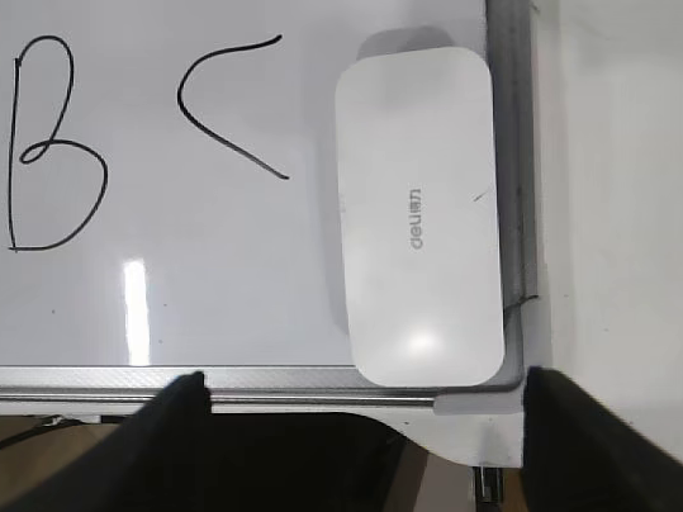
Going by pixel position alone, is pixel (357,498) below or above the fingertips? below
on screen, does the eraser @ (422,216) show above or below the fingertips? above
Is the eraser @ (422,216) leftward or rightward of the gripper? right
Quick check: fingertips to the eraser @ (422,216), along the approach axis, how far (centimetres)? 12.8
